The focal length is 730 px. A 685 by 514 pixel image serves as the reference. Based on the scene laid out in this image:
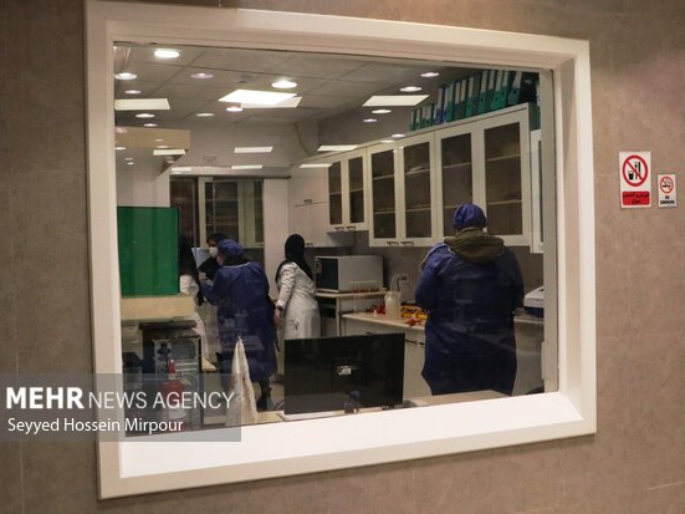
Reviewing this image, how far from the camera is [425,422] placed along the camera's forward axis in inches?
93.8

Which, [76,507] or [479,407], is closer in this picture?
[76,507]

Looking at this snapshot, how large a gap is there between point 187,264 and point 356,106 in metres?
2.68

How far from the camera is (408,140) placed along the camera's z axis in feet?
17.1

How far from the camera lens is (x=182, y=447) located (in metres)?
2.08

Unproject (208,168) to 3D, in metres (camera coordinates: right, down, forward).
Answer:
(-0.74, -0.49, 3.99)

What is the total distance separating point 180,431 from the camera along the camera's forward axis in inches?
85.6

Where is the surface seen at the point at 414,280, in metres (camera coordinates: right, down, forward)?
(0.53, 0.17, 5.29)

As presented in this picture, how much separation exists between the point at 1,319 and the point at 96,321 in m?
0.22

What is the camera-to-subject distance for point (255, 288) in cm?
384

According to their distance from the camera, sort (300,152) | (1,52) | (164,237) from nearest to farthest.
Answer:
(1,52)
(164,237)
(300,152)

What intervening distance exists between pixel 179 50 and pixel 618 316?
5.72ft

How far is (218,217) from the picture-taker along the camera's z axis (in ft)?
12.7

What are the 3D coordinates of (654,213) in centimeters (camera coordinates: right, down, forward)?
(111, -15, 257)

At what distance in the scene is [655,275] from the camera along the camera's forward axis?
8.45 feet

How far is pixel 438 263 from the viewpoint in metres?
3.72

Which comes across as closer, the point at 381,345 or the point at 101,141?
the point at 101,141

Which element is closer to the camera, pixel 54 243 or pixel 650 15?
pixel 54 243

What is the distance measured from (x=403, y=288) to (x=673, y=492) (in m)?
2.93

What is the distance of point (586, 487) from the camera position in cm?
251

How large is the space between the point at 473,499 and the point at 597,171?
1.18m

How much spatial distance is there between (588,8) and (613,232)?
0.77m

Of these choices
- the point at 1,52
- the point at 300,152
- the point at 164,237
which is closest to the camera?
the point at 1,52
